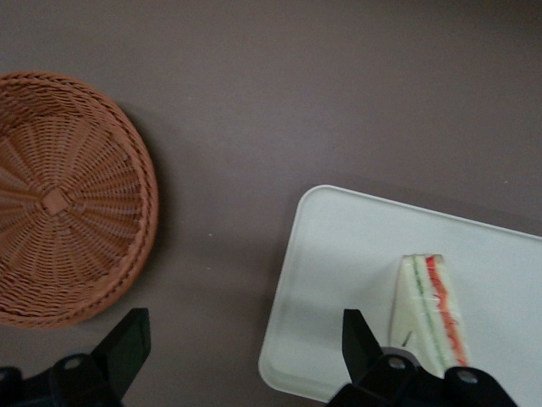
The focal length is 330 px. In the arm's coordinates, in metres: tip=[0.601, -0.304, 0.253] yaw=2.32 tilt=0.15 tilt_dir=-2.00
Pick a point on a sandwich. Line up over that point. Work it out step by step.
Sandwich: pixel (432, 309)
Going straight down, the gripper lands at: (274, 244)
Offset right in the image ~ 0.154 m
Offset up in the image ~ -0.049 m
Image right, in the arm's axes = (cos(yaw), sin(yaw)) = (cos(2.32), sin(2.32)) = (-0.681, 0.732)
Image up, in the arm's axes = (-sin(yaw), cos(yaw)) = (-0.732, -0.681)
Move = offset right * image right + offset up * image up = 0.154 * (-0.681, 0.732) + (-0.049) * (-0.732, -0.681) = (-0.069, 0.146) m
Target = tip + move = (0.601, -0.304) + (-0.069, 0.146) = (0.532, -0.158) m
Length of the move = sqrt((-0.069)**2 + 0.146**2) = 0.161 m
Lined up to begin with (within 0.02 m)? 0.161 >= 0.02, so no
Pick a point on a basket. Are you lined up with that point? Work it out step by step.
Basket: pixel (69, 199)
Going straight down, the gripper lands at: (274, 244)
Offset right in the image ~ -0.254 m
Offset up in the image ~ 0.060 m
Image right, in the arm's axes = (cos(yaw), sin(yaw)) = (cos(2.32), sin(2.32)) = (-0.681, 0.732)
Image up, in the arm's axes = (-sin(yaw), cos(yaw)) = (-0.732, -0.681)
Move = offset right * image right + offset up * image up = -0.254 * (-0.681, 0.732) + 0.060 * (-0.732, -0.681) = (0.129, -0.227) m
Target = tip + move = (0.601, -0.304) + (0.129, -0.227) = (0.730, -0.531) m
Length of the move = sqrt(0.129**2 + (-0.227)**2) = 0.261 m
Lined up (within 0.02 m)? 0.261 >= 0.02, so no
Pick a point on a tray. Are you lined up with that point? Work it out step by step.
Tray: pixel (339, 254)
Going straight down, the gripper lands at: (274, 244)
Offset right in the image ~ 0.080 m
Offset up in the image ~ -0.013 m
Image right, in the arm's axes = (cos(yaw), sin(yaw)) = (cos(2.32), sin(2.32)) = (-0.681, 0.732)
Image up, in the arm's axes = (-sin(yaw), cos(yaw)) = (-0.732, -0.681)
Move = offset right * image right + offset up * image up = 0.080 * (-0.681, 0.732) + (-0.013) * (-0.732, -0.681) = (-0.045, 0.067) m
Target = tip + move = (0.601, -0.304) + (-0.045, 0.067) = (0.556, -0.237) m
Length of the move = sqrt((-0.045)**2 + 0.067**2) = 0.081 m
Lined up (within 0.02 m)? 0.081 >= 0.02, so no
